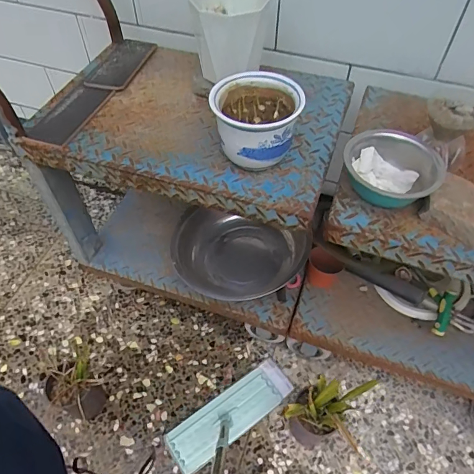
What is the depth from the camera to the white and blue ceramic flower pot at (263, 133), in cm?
72.7
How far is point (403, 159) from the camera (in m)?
0.698
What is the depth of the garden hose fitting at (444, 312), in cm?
104.4
